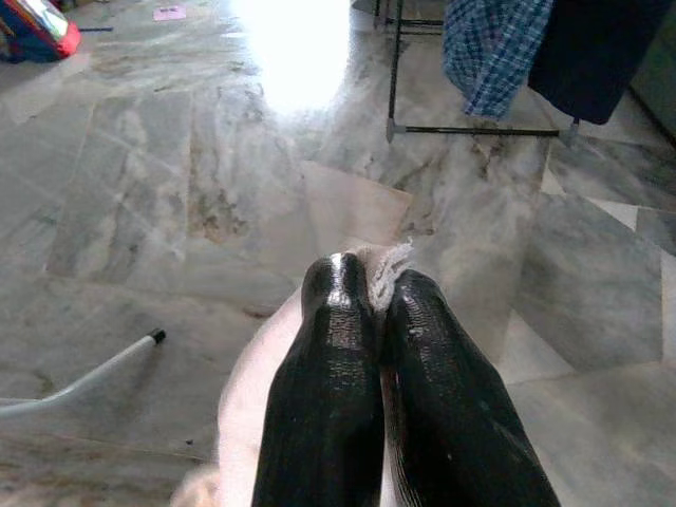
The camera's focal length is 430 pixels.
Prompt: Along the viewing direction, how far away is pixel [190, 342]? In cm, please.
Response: 84.0

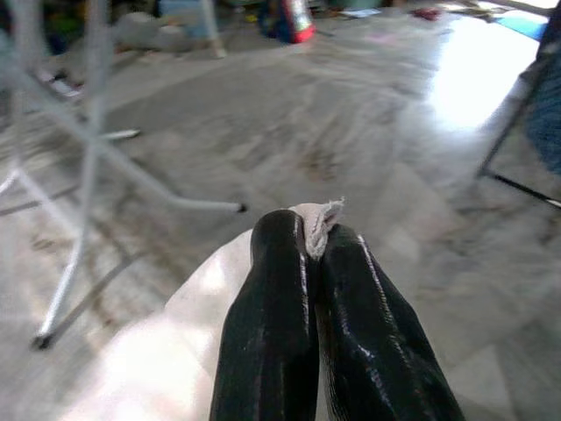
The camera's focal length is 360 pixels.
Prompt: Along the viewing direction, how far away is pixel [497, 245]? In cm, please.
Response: 103.8

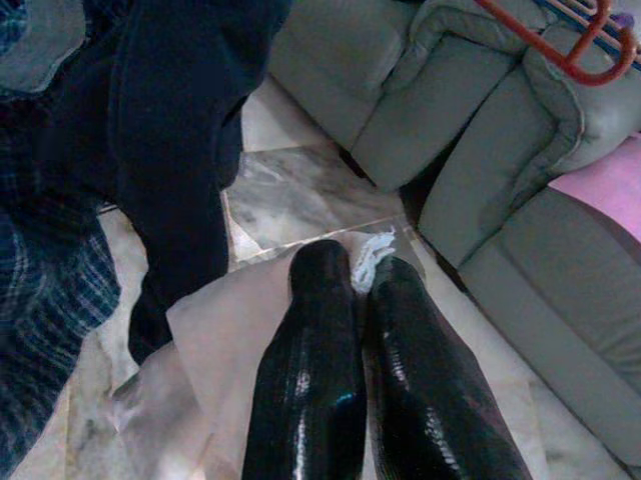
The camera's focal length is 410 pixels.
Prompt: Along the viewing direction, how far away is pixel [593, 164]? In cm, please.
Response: 73.7

